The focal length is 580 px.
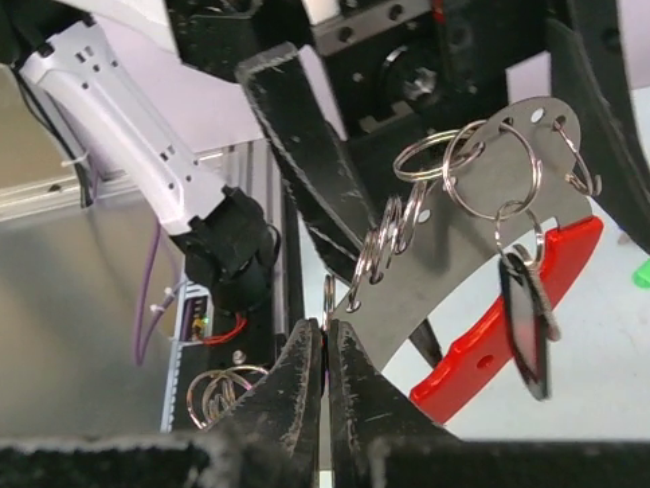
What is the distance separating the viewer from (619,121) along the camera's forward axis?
206mm

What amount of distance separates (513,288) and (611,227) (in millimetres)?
525

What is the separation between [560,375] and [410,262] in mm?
445

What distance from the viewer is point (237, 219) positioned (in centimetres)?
57.1

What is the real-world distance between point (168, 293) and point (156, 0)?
424mm

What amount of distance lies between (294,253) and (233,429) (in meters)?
0.635

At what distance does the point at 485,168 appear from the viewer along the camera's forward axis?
136mm

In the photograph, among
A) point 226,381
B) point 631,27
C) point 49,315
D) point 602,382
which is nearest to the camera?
point 602,382

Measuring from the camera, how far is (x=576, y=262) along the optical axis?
0.180 meters

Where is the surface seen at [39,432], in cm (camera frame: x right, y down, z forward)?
(-30.1, 19.9, 60.2)

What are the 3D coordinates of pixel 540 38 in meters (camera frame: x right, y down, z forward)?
(0.083, -0.079, 0.223)

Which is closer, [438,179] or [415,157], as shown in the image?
[438,179]

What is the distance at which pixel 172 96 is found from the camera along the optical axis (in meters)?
0.832

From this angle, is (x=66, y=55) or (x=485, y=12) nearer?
(x=485, y=12)

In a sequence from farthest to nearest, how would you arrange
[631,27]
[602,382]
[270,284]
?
[631,27], [270,284], [602,382]

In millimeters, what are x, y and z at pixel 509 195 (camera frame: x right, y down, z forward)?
(45, -12, 141)

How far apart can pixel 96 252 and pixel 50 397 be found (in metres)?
0.224

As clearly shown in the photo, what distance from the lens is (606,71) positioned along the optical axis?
206 mm

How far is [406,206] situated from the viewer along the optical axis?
0.144 meters

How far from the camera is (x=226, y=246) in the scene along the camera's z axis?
561 mm

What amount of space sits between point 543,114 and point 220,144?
2.612ft

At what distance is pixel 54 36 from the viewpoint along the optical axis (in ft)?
1.535
